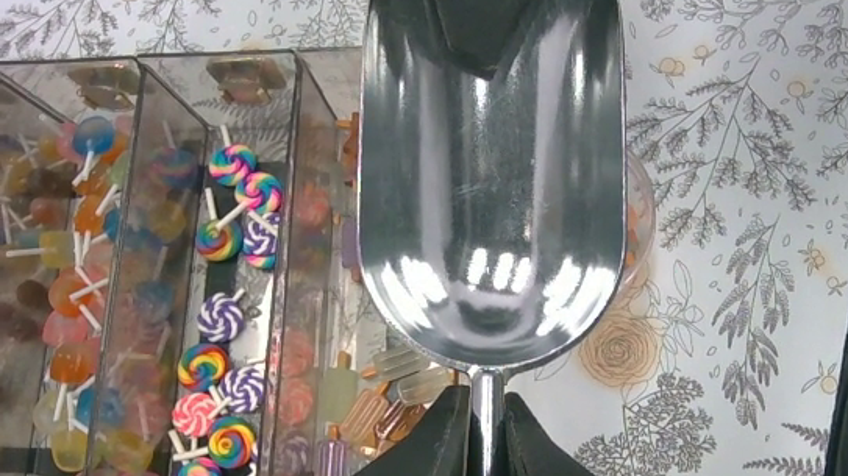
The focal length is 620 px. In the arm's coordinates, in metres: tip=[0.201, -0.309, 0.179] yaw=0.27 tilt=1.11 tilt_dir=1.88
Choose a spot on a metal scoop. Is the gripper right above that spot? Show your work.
Metal scoop: at (491, 202)
Where the gripper would land: (481, 402)
Offset right in the picture ≈ 0.004 m
Offset up in the picture ≈ 0.041 m
Picture right, in the arm's axes = (cos(yaw), sin(yaw)) = (cos(0.27), sin(0.27)) = (0.964, 0.267)
Picture up, in the arm's axes = (-sin(yaw), cos(yaw)) = (-0.267, 0.964)
Move = offset right × picture right + offset up × picture up = 0.004 × (0.964, 0.267) + 0.041 × (-0.267, 0.964) = (-0.007, 0.041) m
Goal = tip + move = (0.201, -0.309) + (-0.007, 0.041) = (0.194, -0.268) m
Distance to move = √((-0.007)² + 0.041²) = 0.042 m
Lined up (within 0.02 m)? 0.042 ≥ 0.02, so no
